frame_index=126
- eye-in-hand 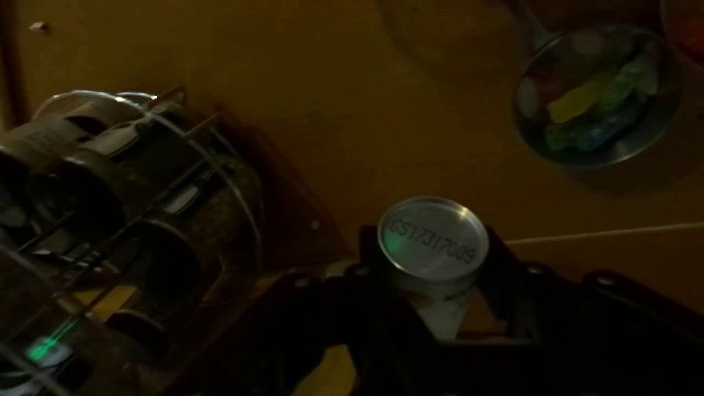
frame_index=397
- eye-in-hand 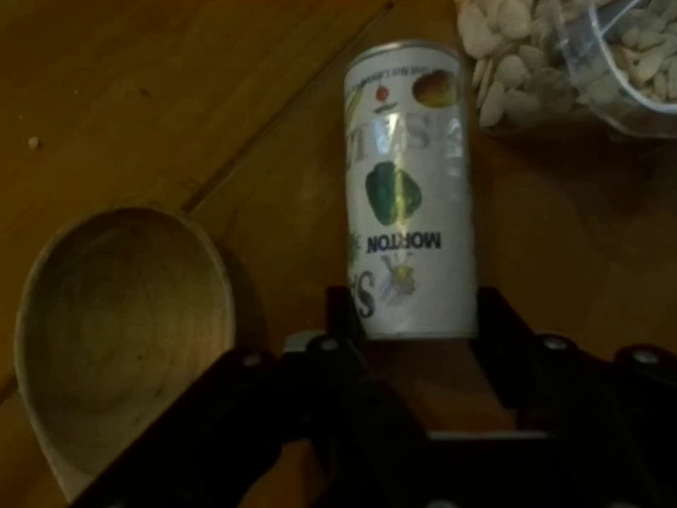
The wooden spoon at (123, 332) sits 0.136 m from the camera.
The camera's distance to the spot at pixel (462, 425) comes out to 0.185 m.
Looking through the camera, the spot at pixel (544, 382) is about 0.107 m away.
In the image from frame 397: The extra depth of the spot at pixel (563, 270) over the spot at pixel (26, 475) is 0.097 m.
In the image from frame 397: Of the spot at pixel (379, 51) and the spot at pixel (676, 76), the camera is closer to the spot at pixel (379, 51).
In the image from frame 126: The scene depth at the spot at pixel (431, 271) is 0.135 m.
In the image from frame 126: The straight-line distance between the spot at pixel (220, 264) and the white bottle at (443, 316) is 0.224 m.
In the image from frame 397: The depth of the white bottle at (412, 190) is 0.149 m.
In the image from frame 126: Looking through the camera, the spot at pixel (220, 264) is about 0.324 m away.
